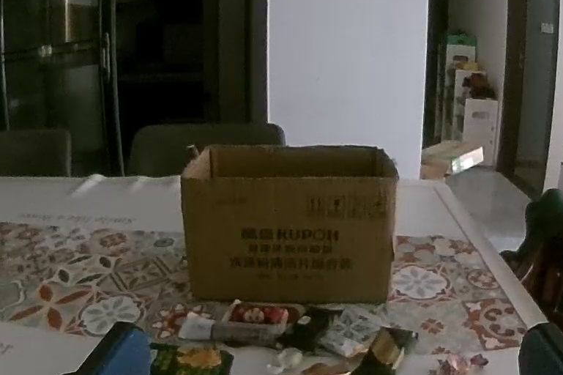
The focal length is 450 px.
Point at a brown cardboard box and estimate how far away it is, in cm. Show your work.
Location: (281, 223)
Edge pixels: (183, 224), (393, 225)
Size in the image = √((393 - 183)² + (225 - 224)²) = 210 px
True size ≈ 22.4 cm
Depth = focal length · true size / size in the image = 450 · 22.4 / 210 = 48.0 cm
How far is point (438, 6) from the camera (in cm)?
463.6
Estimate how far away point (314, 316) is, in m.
0.463
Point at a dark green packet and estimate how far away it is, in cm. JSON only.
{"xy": [378, 365], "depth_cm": 38.6}
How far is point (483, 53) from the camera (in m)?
3.942
